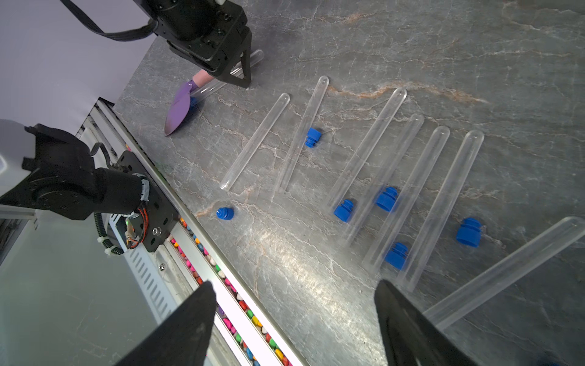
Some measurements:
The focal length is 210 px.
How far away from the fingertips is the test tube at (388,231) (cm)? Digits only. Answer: 14.5
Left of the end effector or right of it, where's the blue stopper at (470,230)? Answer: right
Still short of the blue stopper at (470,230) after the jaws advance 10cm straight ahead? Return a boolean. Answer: false
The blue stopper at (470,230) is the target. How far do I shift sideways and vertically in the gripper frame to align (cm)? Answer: right: 14.8, down: 2.7
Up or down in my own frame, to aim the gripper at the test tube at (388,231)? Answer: down
